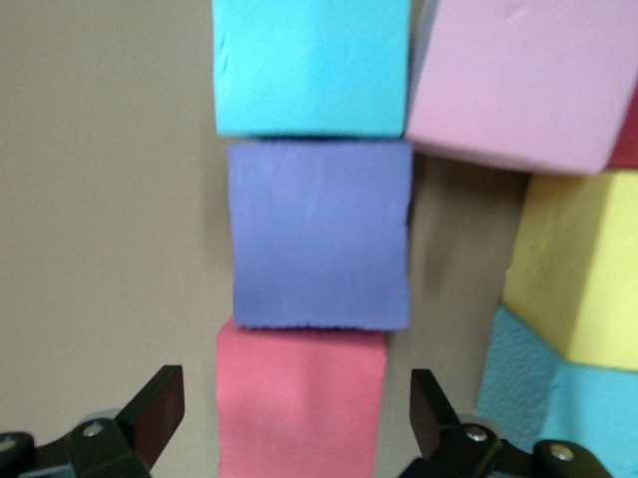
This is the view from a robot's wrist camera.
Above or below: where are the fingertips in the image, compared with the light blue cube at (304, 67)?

Below.

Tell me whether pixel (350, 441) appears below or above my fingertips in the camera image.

Below.

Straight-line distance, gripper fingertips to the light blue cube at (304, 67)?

12.5 cm.

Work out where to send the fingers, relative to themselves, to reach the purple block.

1.0 cm right / 7.7 cm up / 3.4 cm back.

